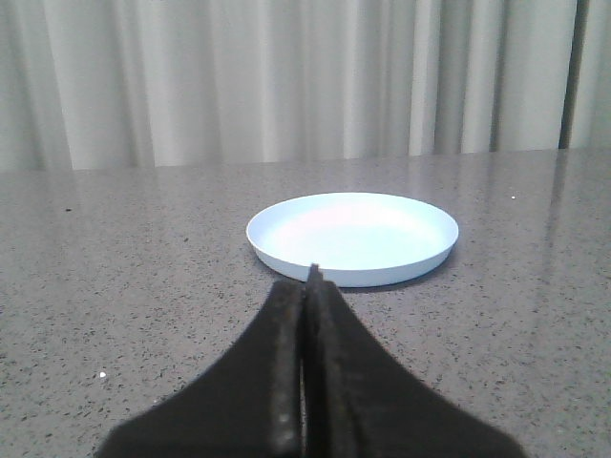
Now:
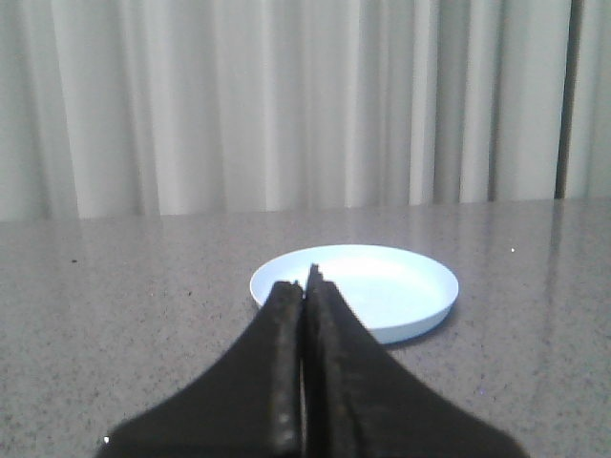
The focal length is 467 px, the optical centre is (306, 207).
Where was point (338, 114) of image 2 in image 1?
[337, 60]
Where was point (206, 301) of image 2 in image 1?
[203, 247]
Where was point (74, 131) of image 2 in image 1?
[64, 78]
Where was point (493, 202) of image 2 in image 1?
[494, 153]
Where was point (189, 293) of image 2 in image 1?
[185, 239]
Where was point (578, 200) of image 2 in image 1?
[581, 150]
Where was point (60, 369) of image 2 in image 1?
[55, 310]
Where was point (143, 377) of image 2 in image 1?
[140, 317]
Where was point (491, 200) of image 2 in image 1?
[493, 151]
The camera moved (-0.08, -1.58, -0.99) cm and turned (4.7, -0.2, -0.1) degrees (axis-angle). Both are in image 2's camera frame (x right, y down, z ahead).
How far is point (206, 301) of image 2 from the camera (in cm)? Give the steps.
Match in image 1: (203, 247)
Lens distortion: small
Without the rotation = (203, 247) rotated by (-4.7, 0.2, 0.1) degrees = (204, 286)
Disparity in y = 286 − 301 = -15 px
Pixels from centre = 286 − 207 = 79 px
Depth = (focal length × move down − pixels from centre × move ahead) ÷ disparity = (467 × (-1.58) − 79 × (-0.99)) ÷ (-15) = (-737.86 − (-78.21)) ÷ (-15) = -659.65 ÷ (-15) = 44.0 cm
